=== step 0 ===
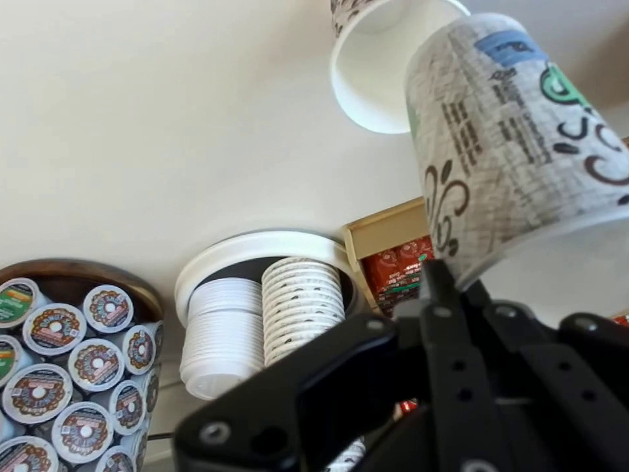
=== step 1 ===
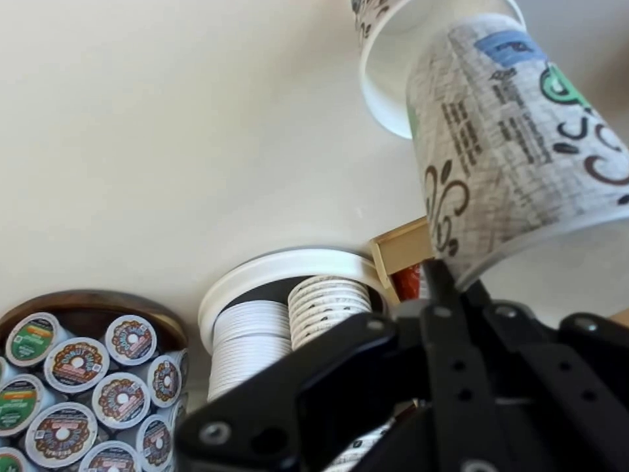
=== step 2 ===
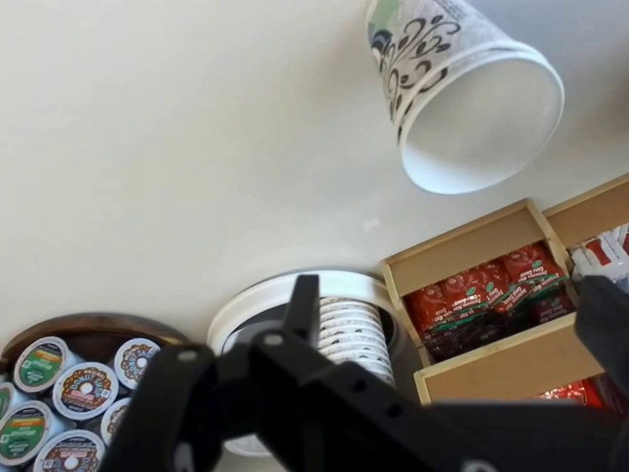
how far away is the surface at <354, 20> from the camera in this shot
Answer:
About 0.318 meters
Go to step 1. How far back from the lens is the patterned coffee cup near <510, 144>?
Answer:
About 0.148 meters
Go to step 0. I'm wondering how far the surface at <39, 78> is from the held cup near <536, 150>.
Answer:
About 0.368 meters
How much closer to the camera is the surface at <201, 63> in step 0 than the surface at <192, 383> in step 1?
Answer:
0.313 meters
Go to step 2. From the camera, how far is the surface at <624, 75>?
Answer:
About 0.372 meters
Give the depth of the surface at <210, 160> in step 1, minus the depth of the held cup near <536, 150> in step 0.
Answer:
0.269 meters
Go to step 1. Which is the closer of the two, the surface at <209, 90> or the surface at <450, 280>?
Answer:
The surface at <450, 280>
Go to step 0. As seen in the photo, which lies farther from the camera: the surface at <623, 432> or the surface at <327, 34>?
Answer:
The surface at <327, 34>
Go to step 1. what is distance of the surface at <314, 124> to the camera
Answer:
About 0.394 meters
